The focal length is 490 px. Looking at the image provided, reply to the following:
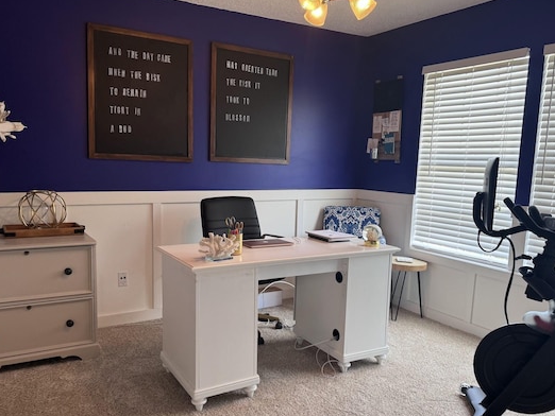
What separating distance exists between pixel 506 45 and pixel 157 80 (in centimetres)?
259

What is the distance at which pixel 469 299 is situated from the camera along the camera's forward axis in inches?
150

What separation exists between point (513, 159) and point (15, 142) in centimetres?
351

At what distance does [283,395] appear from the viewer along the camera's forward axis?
2.74 metres

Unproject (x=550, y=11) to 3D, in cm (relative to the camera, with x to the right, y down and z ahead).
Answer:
(182, -131, 331)

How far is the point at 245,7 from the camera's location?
3999mm

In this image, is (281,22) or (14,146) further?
(281,22)

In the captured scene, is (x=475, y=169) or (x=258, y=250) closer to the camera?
(x=258, y=250)

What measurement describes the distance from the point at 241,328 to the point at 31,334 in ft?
4.47

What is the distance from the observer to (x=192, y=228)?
405 cm

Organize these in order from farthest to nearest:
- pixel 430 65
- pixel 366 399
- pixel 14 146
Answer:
pixel 430 65, pixel 14 146, pixel 366 399

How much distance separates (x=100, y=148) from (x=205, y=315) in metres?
1.78

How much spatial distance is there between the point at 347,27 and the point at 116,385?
355 cm

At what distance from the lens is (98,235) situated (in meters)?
3.68

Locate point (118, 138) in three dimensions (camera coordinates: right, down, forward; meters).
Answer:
(-1.19, -0.52, 3.70)

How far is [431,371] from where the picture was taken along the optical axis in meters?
3.11

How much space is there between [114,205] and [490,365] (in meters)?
2.76

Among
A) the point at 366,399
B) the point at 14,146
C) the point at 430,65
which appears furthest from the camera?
the point at 430,65

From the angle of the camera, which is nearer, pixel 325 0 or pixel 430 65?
pixel 325 0

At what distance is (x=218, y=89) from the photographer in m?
4.08

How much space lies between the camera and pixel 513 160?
11.7ft

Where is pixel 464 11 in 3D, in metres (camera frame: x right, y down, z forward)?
(1.45, -1.53, 3.87)

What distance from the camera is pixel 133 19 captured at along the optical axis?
3676 millimetres
